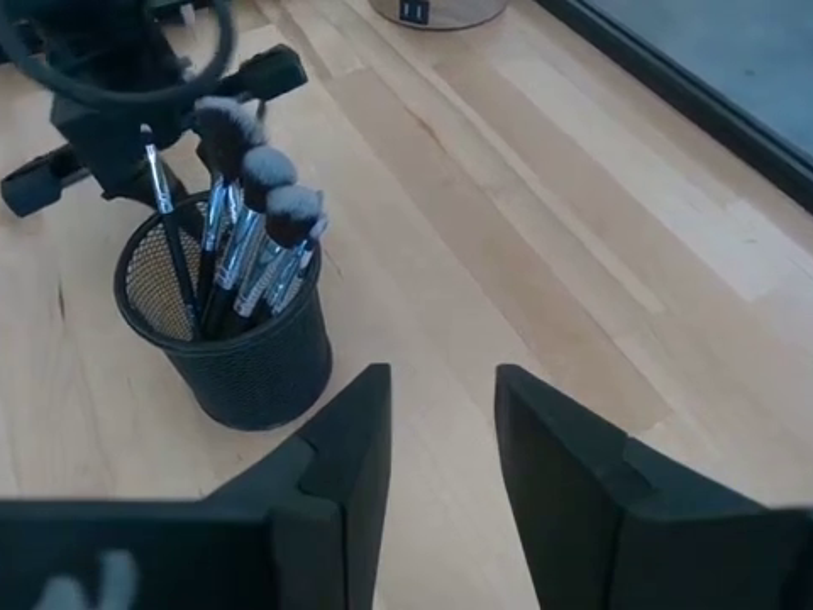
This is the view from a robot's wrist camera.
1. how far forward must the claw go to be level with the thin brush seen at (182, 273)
Approx. 6.3 inches.
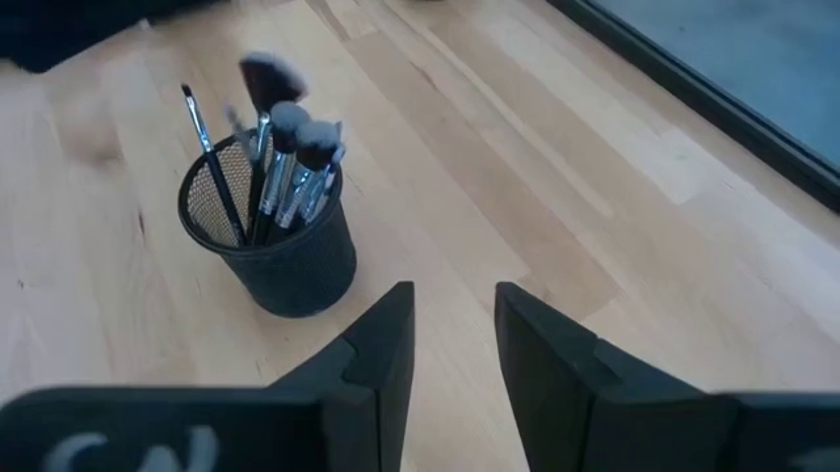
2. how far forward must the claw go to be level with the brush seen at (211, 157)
Approx. 6.1 inches.
